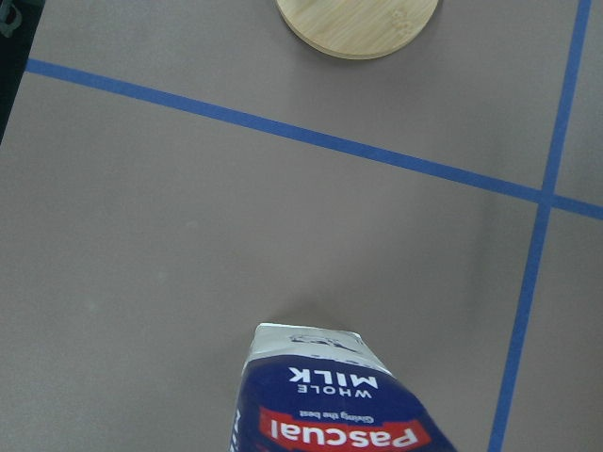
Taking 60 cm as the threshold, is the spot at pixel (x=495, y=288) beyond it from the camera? nope
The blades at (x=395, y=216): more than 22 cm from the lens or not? I can't see the blades here.
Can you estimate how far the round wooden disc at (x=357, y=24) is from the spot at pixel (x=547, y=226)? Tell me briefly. The distance is about 20.8 cm.
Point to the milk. (x=330, y=396)
